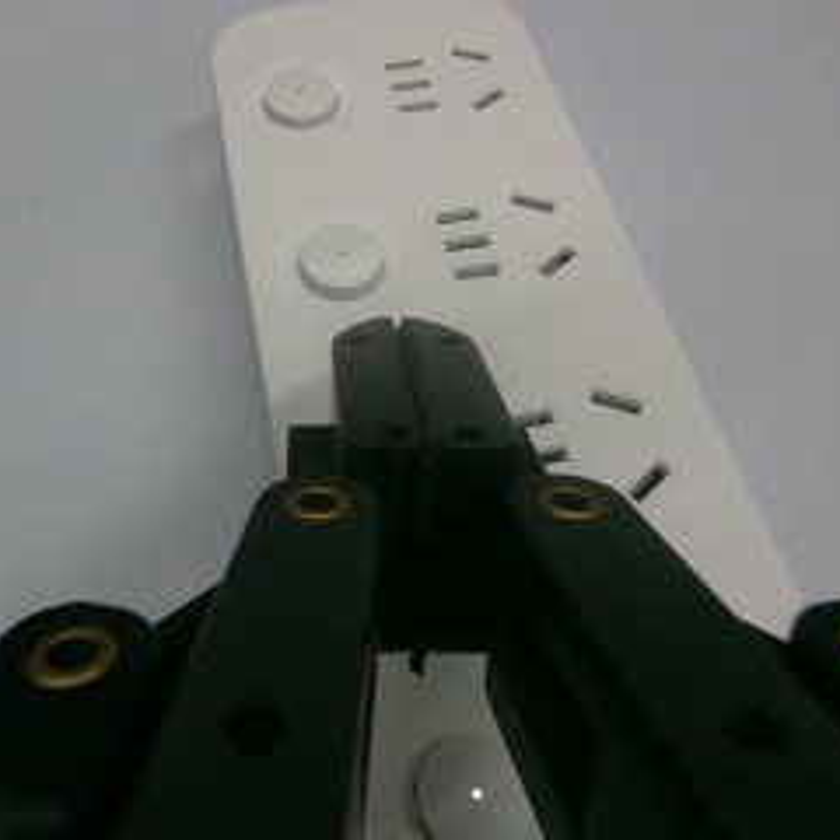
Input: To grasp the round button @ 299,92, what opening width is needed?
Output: 0.6 inches
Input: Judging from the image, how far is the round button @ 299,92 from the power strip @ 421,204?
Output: 1.4 inches
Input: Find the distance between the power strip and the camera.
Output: 5.5 inches
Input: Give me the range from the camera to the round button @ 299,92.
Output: 5.9 inches
